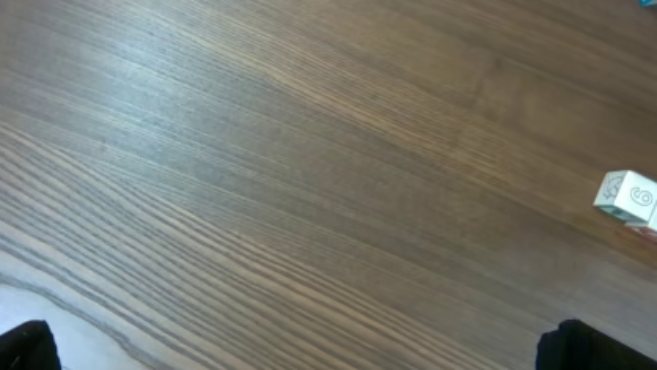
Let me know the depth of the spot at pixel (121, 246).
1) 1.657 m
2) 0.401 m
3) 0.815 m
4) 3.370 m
2
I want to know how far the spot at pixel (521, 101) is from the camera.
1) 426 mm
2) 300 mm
1
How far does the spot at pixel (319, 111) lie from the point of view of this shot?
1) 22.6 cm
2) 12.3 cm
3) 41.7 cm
3
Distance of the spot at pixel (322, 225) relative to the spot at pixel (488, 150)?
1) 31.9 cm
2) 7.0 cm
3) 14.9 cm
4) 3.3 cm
3
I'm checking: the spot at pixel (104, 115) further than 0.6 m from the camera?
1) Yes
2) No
2
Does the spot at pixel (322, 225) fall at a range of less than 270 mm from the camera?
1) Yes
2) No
2
